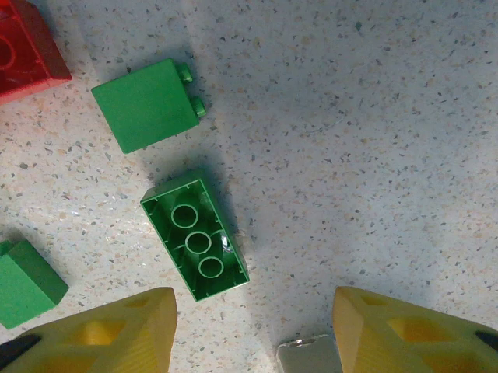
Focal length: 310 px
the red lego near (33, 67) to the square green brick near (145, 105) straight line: 0.044 m
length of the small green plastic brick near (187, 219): 0.064 m
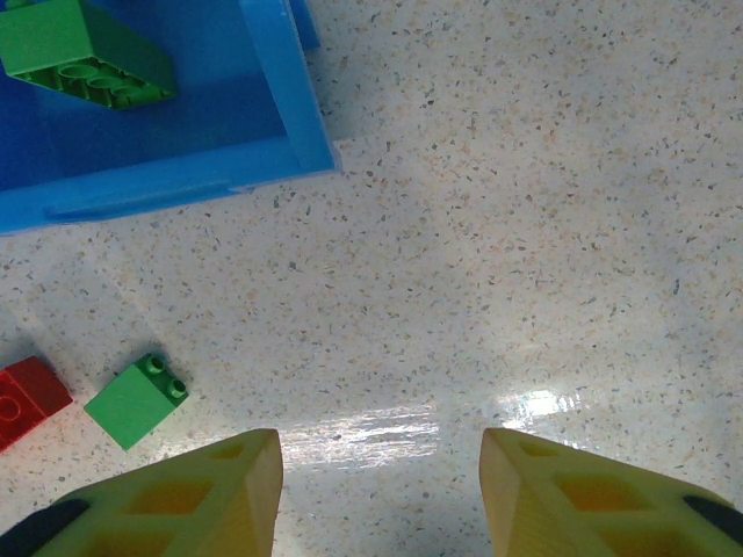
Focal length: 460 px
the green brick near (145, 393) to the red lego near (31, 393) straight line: 0.054 m
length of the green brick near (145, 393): 0.042 m
